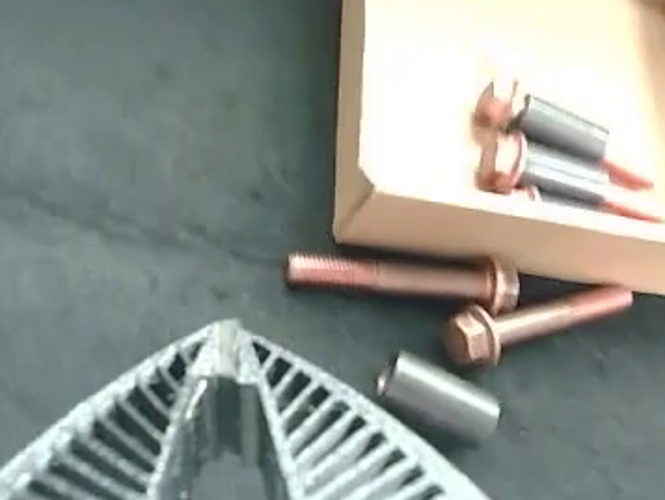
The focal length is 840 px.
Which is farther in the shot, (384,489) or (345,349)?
(345,349)

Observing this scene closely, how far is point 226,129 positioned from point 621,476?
169 millimetres

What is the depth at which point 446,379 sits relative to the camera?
0.811 feet

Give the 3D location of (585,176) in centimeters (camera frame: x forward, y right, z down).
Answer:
(31.1, 9.3, -2.7)

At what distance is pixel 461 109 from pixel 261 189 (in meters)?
0.094

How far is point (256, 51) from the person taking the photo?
302mm

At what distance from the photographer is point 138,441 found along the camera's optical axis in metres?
0.106

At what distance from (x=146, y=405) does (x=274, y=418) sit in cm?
1.7

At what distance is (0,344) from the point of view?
232 millimetres

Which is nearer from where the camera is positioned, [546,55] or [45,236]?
[45,236]

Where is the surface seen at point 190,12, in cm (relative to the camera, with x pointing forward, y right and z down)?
(30.4, -5.1, -8.6)

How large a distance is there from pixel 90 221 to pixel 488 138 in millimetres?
151

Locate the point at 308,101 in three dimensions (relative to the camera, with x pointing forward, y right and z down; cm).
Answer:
(29.7, -0.9, -5.2)

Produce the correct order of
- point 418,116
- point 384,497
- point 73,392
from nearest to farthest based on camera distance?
point 384,497
point 73,392
point 418,116

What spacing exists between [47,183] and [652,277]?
0.676 ft

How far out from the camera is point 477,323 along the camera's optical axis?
0.260 metres

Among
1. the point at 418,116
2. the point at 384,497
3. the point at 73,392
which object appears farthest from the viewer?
the point at 418,116

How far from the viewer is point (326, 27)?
316mm

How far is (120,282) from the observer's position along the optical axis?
0.815ft

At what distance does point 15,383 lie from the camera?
22.8 cm

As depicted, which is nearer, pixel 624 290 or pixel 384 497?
pixel 384 497

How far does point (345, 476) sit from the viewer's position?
9.8 centimetres

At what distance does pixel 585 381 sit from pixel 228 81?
6.23 inches
